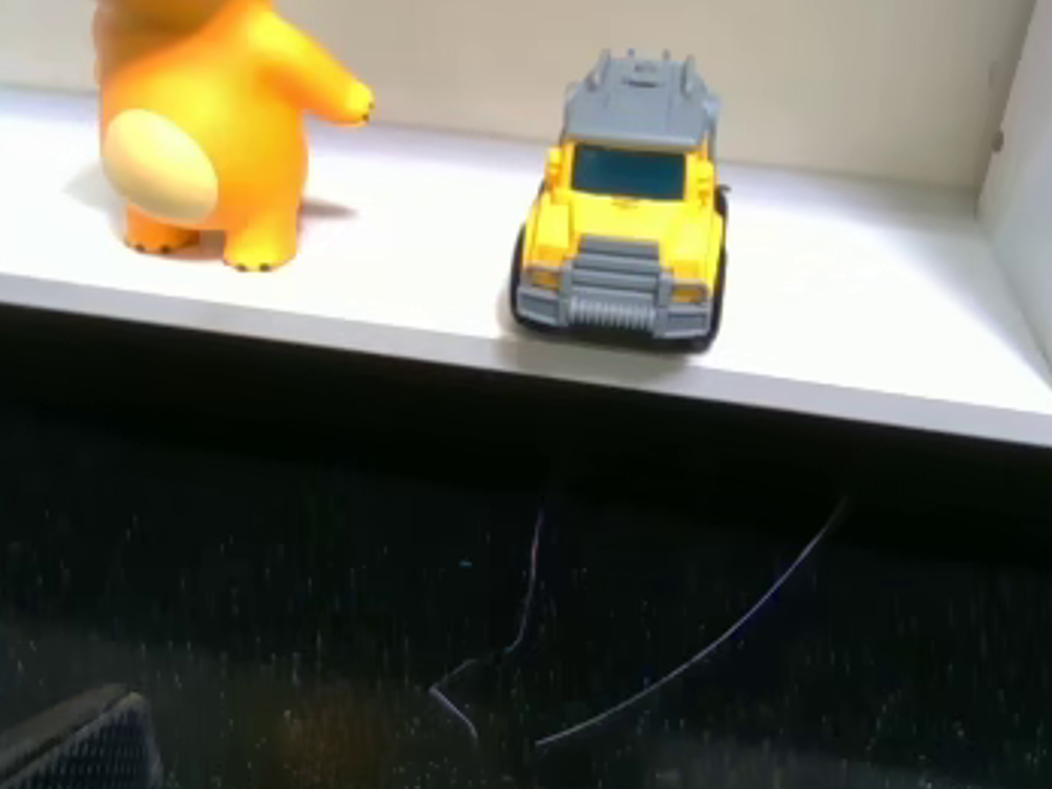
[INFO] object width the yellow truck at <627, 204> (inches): 2.1
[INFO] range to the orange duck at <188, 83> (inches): 11.7
